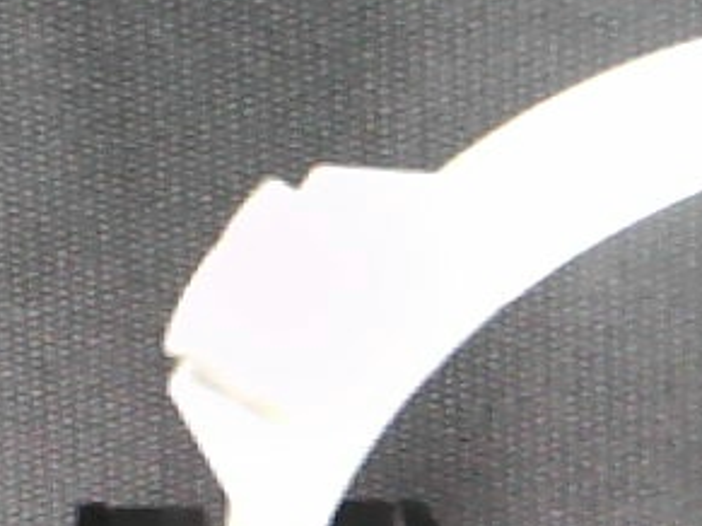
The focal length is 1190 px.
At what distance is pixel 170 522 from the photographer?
0.103 metres

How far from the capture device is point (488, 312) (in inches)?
3.98

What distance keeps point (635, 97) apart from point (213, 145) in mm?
84

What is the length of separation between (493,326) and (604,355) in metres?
0.018

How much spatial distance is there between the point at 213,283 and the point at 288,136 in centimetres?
8.4

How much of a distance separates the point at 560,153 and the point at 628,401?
0.284 feet

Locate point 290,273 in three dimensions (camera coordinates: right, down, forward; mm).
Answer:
(-5, 1, 102)

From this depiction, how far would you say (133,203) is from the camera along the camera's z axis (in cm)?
18.2

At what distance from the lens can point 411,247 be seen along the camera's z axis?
0.335 feet

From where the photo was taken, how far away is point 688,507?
191 mm

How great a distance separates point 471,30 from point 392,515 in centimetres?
9.7

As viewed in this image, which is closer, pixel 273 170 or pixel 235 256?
pixel 235 256

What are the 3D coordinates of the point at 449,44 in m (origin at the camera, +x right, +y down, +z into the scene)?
(0.015, -0.033, 0.183)

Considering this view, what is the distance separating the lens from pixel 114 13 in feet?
0.584

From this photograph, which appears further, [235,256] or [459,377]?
[459,377]

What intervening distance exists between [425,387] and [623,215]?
0.080 metres

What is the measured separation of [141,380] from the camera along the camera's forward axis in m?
0.184

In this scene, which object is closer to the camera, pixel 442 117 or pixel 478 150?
pixel 478 150

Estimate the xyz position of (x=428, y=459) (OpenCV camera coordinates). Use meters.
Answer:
(0.012, 0.031, 0.188)

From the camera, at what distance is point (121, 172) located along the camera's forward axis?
181 mm

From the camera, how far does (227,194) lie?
0.183 meters
